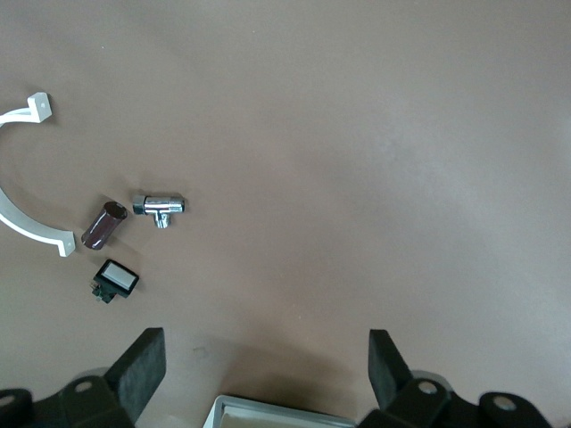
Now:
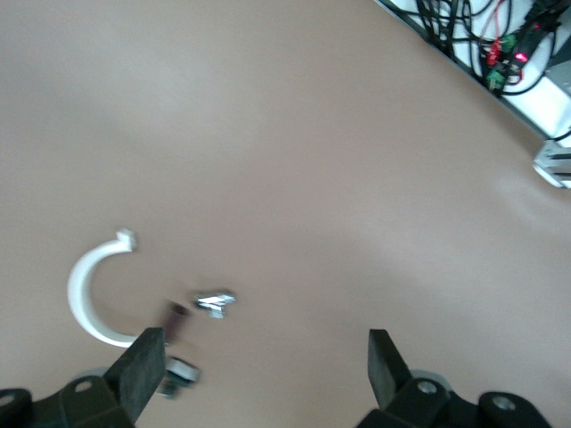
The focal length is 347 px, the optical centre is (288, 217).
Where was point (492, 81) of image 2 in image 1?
out of view
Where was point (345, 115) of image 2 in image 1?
out of view
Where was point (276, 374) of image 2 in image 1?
[229, 294]
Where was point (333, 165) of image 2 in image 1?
[352, 48]
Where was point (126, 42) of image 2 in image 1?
out of view
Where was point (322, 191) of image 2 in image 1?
[327, 85]
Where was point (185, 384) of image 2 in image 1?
[121, 293]
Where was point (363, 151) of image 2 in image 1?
[402, 35]
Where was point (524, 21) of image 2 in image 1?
out of view
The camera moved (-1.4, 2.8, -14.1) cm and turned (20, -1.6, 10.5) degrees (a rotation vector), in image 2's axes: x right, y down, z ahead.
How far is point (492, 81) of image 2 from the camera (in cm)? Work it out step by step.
Match in image 1: out of view, so can't triangulate
Depth ≈ 52.5 cm
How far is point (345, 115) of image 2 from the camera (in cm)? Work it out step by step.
Match in image 1: out of view, so can't triangulate
Depth ≈ 52.2 cm
